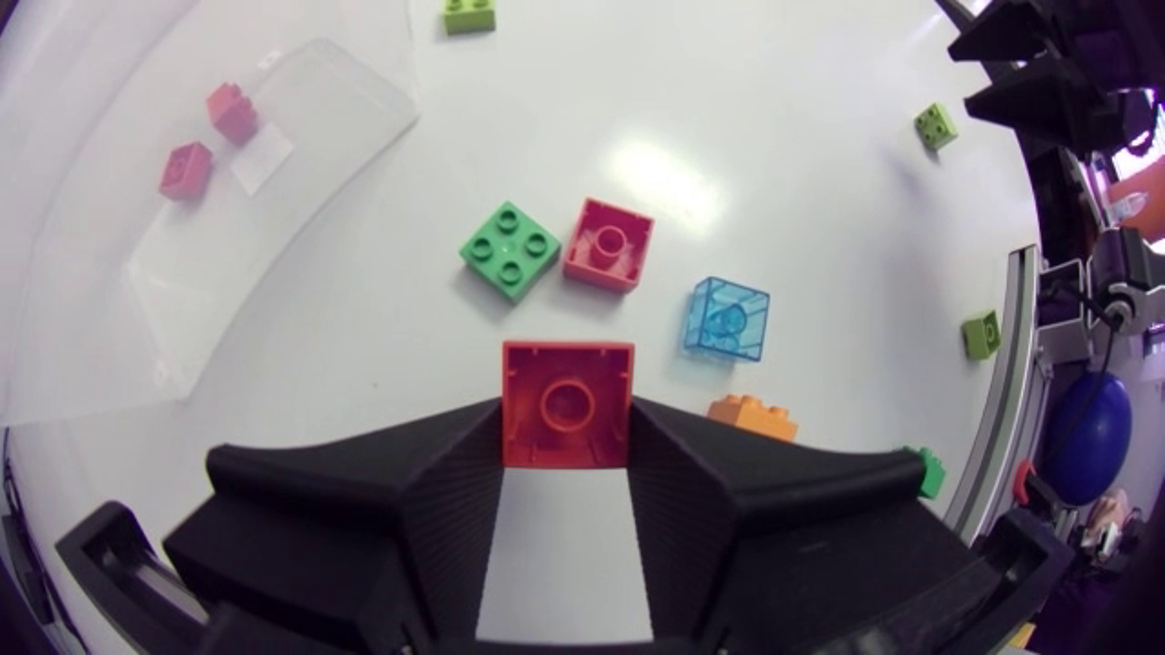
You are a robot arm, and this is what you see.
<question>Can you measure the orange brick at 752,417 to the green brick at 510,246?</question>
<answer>Approx. 123 mm.</answer>
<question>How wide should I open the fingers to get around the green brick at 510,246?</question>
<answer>Approx. 32 mm.</answer>
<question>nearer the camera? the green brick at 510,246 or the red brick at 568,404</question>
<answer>The red brick.</answer>
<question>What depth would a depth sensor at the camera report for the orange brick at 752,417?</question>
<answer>Approx. 151 mm.</answer>
